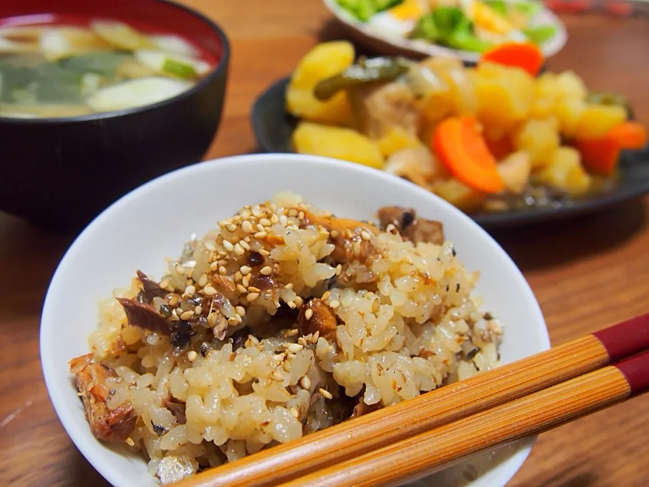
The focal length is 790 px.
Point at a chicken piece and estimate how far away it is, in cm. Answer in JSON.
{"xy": [99, 399], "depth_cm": 19.3}
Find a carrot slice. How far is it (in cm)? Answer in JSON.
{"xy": [466, 154], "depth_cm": 29.9}
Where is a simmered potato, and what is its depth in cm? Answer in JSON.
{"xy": [337, 144], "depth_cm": 30.0}
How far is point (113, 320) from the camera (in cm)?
21.1
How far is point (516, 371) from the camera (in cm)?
20.0
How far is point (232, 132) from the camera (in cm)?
32.8
